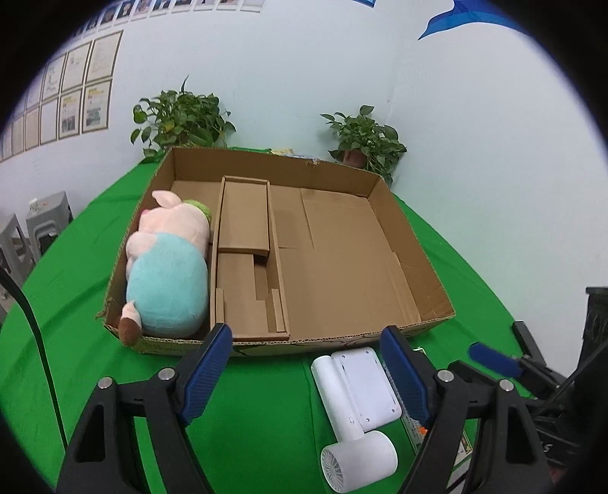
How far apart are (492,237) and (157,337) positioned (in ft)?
2.84

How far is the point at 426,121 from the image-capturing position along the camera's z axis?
0.83 metres

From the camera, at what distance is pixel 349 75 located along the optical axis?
0.95m

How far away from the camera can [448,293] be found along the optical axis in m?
0.48

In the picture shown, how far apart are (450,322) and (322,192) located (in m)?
0.39

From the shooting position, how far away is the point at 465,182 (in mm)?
675

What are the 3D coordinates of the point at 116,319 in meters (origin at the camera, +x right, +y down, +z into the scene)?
(-0.204, 0.061, 0.185)

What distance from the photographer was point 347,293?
359mm

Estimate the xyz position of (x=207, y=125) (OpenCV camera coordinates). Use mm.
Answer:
(-435, -605, 834)

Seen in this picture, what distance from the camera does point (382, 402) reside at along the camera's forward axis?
228 millimetres

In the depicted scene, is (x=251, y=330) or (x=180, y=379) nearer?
(x=180, y=379)

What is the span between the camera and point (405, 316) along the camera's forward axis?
1.190 feet

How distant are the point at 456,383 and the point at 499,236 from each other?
756mm

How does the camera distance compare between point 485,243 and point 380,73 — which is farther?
point 380,73

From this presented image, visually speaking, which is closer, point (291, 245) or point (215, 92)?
point (291, 245)

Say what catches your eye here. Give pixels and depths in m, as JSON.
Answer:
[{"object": "plush toy", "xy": [167, 266], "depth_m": 0.196}, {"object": "cardboard box", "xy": [414, 262], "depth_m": 0.394}]

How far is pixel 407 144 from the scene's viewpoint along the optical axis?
0.98 m

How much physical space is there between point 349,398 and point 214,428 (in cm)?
14.9
